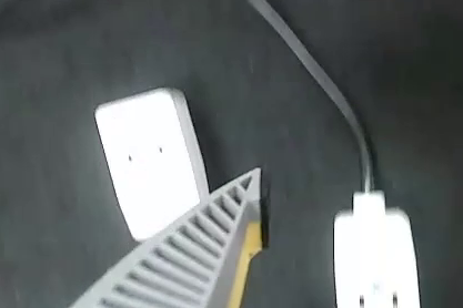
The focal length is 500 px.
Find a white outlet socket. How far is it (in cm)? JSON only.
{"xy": [147, 133], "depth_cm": 17.6}
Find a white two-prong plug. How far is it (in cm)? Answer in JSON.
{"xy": [374, 249], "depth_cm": 18.0}
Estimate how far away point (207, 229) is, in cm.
10.3
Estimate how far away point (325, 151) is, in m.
0.196
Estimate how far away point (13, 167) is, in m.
0.199
